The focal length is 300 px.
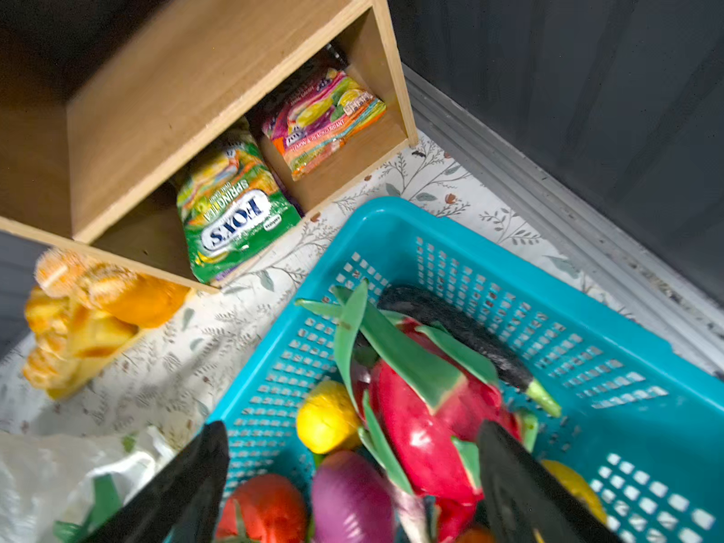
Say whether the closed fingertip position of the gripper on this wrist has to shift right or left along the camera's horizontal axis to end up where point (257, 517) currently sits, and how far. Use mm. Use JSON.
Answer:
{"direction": "left", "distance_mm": 81}

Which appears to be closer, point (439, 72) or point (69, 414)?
point (439, 72)

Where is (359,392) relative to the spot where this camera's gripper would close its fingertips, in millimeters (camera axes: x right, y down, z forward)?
(1, 19, 88)

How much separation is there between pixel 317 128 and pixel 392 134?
8.9 centimetres

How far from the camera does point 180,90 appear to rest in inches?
9.91

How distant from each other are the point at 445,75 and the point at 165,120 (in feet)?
1.049

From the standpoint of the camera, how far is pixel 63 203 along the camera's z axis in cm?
25.3

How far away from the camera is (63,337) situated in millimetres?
422

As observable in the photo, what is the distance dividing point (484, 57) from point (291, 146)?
22.3cm

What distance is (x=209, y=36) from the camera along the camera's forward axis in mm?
259

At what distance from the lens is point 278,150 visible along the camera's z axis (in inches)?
14.53

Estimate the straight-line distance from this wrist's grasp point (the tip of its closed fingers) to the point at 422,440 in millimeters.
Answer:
78

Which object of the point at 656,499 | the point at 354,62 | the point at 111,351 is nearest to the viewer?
the point at 656,499

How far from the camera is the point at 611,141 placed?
248 mm

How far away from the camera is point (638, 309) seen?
0.295 m

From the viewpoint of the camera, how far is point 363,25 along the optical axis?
0.845 feet

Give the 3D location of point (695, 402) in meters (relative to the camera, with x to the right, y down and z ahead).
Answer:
(0.163, 0.060, 0.154)

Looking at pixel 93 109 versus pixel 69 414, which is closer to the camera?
pixel 93 109

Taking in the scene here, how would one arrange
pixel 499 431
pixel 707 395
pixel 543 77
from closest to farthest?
pixel 499 431 < pixel 707 395 < pixel 543 77

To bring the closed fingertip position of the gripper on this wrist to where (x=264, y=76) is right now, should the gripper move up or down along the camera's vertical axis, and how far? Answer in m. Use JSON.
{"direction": "up", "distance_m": 0.184}

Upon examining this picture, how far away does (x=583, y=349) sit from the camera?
189mm

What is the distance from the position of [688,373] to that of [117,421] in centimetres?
57.0

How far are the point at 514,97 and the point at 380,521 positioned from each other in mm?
368

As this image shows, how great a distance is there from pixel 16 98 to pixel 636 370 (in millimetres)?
507

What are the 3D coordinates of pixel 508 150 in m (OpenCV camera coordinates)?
(0.174, -0.135, 0.364)

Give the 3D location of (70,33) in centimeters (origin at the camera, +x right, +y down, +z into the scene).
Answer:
(-32.1, -24.6, 32.2)

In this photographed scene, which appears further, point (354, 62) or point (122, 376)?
point (122, 376)
